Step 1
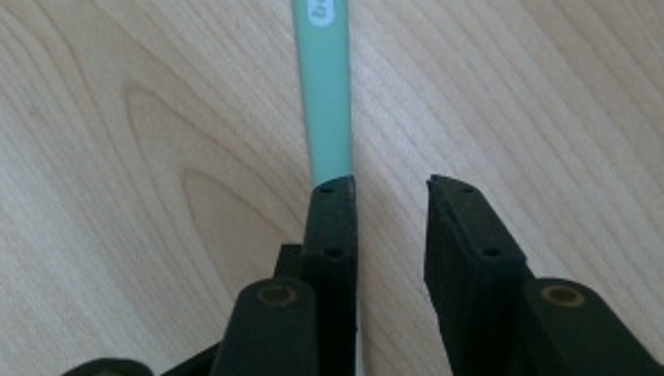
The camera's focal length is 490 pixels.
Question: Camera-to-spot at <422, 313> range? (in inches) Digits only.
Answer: 5.6

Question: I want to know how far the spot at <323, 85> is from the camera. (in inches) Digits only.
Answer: 5.4

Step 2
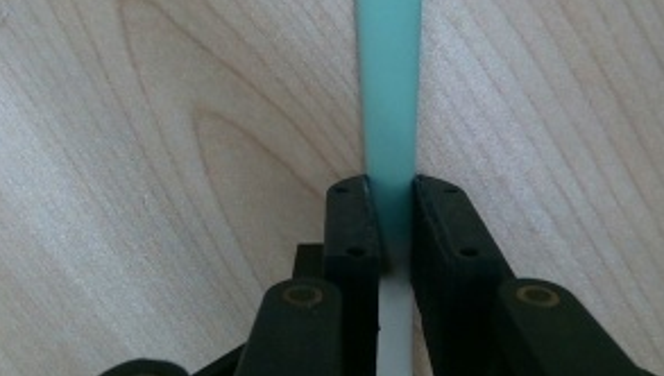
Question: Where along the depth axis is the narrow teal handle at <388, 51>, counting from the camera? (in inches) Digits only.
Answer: 3.4

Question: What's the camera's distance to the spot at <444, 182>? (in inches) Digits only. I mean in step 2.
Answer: 4.0

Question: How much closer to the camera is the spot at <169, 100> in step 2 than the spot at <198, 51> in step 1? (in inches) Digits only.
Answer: 1.3

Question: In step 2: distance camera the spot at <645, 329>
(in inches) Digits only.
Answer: 4.4

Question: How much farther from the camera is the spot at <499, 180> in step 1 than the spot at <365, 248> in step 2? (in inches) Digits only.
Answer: 2.7

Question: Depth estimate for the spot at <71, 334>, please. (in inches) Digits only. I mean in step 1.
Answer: 5.6

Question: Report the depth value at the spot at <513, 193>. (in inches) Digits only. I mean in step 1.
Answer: 5.6

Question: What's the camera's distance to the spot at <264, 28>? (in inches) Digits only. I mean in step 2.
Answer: 4.1

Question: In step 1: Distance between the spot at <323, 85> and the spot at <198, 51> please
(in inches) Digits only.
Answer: 1.4

